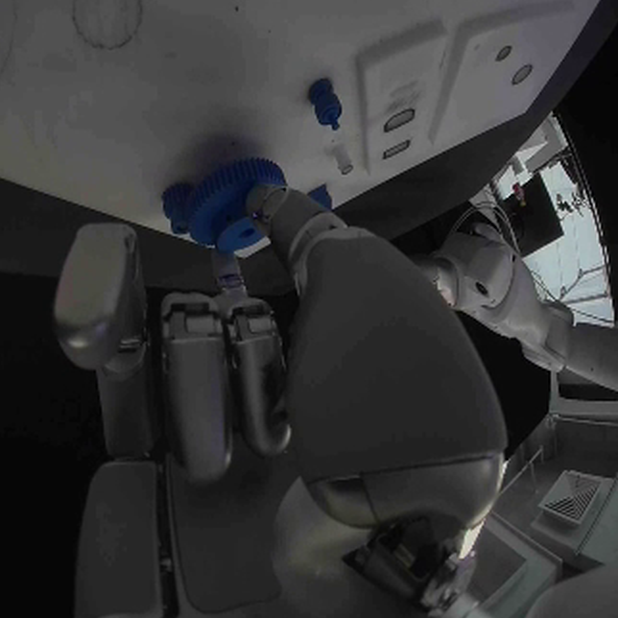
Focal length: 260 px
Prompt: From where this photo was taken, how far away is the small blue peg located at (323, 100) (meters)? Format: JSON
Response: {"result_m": 0.115}

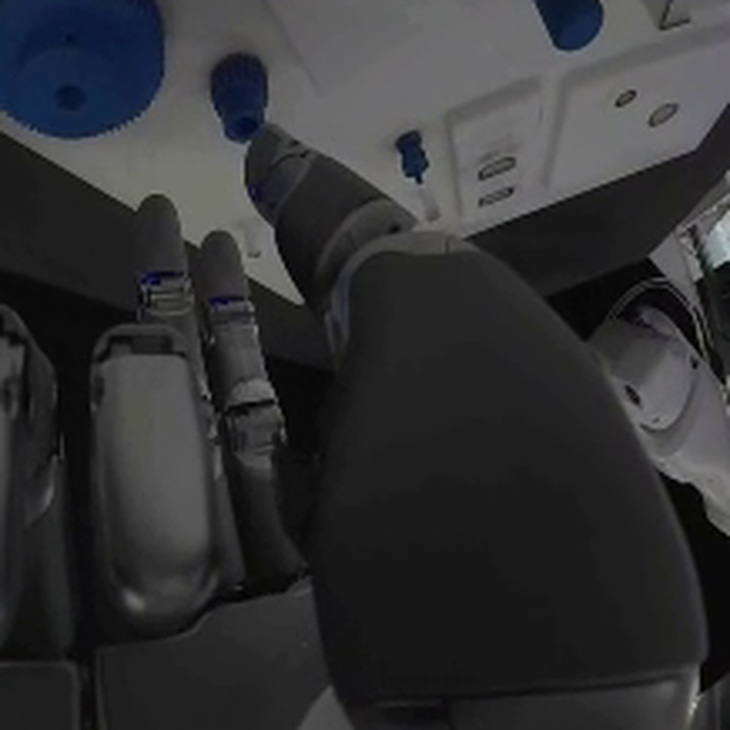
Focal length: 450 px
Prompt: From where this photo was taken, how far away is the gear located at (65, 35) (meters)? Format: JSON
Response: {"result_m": 0.096}

